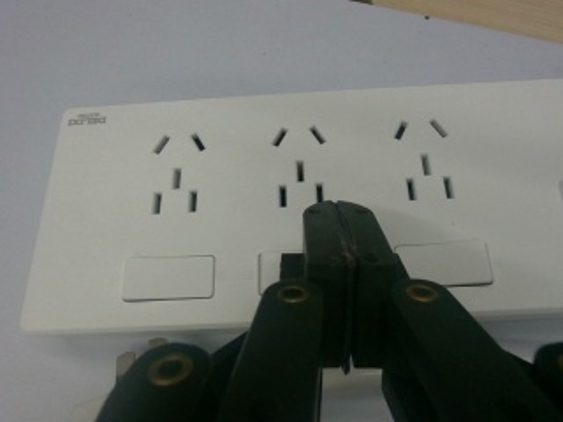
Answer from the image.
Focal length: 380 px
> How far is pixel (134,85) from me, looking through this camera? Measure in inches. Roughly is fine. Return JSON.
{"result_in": 7}
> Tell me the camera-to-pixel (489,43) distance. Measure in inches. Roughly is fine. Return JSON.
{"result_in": 7}
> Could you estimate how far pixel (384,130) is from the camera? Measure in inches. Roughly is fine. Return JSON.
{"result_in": 5}
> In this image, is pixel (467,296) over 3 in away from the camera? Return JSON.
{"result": true}
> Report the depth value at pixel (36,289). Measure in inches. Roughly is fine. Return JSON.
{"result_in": 5}
